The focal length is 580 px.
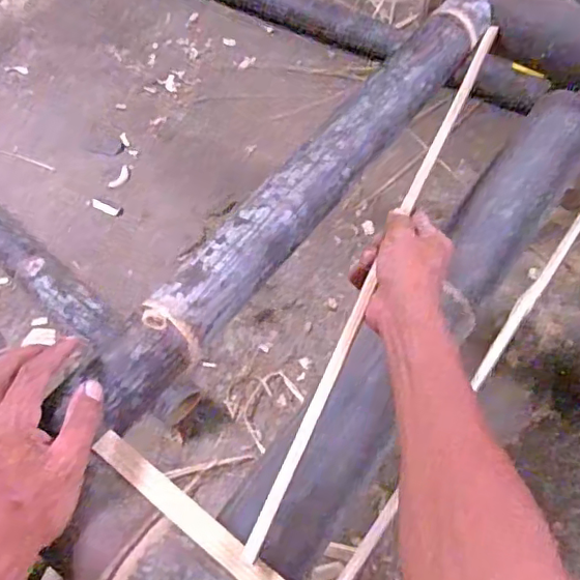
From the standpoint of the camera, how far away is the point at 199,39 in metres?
1.22

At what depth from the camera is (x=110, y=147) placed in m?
1.09

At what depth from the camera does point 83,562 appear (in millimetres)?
397

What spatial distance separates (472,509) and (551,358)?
0.61 metres

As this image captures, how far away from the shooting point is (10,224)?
0.94m

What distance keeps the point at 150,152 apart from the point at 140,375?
2.292ft

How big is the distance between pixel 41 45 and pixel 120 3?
0.650 feet

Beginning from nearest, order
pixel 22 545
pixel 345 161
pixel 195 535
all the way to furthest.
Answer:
pixel 22 545, pixel 195 535, pixel 345 161

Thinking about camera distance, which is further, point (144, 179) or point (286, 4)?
point (286, 4)

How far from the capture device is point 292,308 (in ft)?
3.05

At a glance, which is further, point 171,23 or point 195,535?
point 171,23

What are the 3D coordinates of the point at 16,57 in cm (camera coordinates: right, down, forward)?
(-57.6, -48.8, 119.8)

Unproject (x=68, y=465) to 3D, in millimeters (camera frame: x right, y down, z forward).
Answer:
(-150, 119, 394)

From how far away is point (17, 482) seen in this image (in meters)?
0.37

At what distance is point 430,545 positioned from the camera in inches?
13.80

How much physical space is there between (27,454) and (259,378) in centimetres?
51.1

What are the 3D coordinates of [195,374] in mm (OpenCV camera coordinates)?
(-139, 123, 848)

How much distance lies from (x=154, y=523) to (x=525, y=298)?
354mm

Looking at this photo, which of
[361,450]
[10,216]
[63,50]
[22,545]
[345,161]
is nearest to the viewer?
[22,545]

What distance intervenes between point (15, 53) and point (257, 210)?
963 millimetres

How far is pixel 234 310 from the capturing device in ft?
1.72

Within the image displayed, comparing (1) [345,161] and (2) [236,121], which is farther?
(2) [236,121]

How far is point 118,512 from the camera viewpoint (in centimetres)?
41.9
